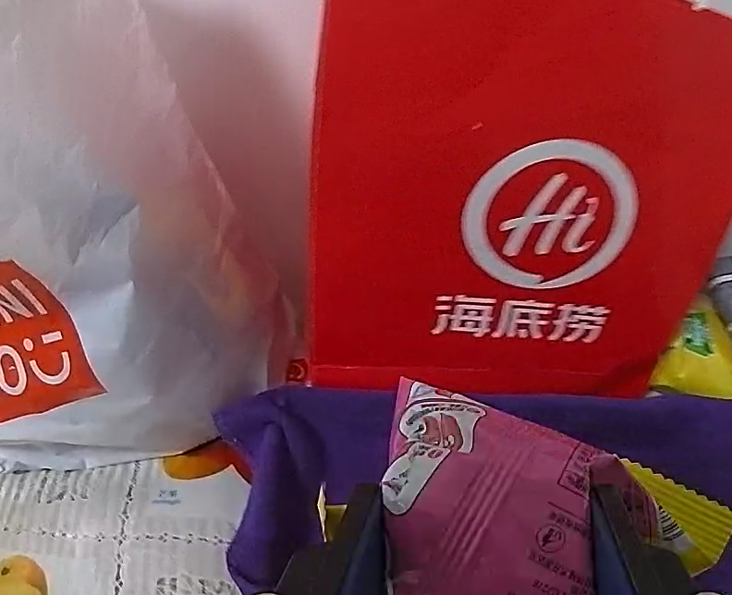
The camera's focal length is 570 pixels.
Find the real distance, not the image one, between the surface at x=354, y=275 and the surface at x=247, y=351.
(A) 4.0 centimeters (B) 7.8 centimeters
B

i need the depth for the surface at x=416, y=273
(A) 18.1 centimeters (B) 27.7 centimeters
B

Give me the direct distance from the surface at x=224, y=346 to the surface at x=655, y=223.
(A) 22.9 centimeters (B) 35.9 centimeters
A

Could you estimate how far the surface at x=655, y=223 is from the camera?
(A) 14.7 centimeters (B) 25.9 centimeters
B

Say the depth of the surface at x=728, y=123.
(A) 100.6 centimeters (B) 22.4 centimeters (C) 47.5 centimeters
B

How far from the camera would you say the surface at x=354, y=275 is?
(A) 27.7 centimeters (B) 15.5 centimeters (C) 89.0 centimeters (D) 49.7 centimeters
A

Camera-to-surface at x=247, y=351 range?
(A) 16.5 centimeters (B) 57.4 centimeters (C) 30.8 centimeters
C

